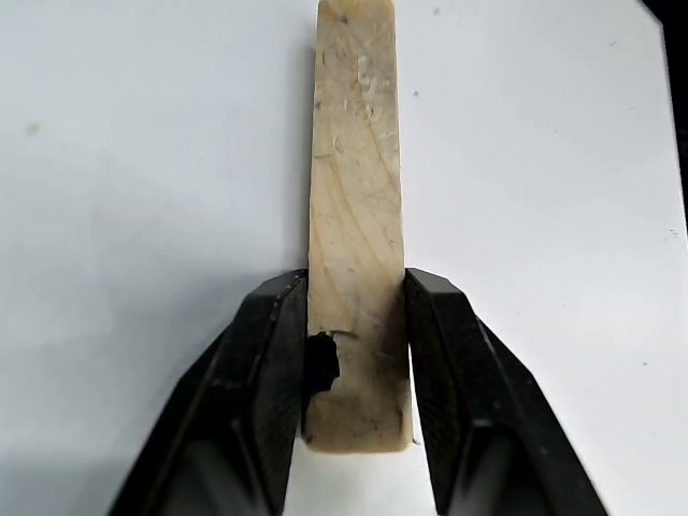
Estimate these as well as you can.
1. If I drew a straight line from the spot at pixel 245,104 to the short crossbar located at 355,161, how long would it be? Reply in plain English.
About 43 mm, straight-line.
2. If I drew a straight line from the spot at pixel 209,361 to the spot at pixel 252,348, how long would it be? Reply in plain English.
About 9 mm, straight-line.
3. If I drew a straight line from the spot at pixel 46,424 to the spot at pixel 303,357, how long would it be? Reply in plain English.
About 63 mm, straight-line.
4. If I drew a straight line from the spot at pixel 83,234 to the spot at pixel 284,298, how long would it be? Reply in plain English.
About 61 mm, straight-line.
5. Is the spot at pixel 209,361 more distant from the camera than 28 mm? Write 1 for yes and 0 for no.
1
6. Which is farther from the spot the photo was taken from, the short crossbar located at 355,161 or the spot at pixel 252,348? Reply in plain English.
The short crossbar located at 355,161 lies farther out.
